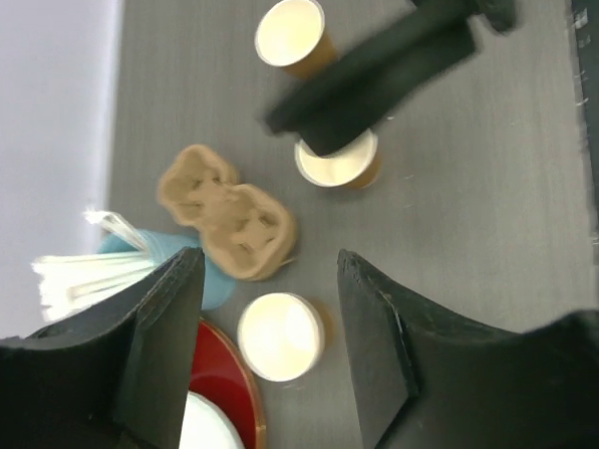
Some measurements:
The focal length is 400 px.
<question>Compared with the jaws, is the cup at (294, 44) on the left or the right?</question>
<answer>right</answer>
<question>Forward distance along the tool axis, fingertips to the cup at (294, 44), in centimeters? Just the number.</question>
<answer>36.7</answer>
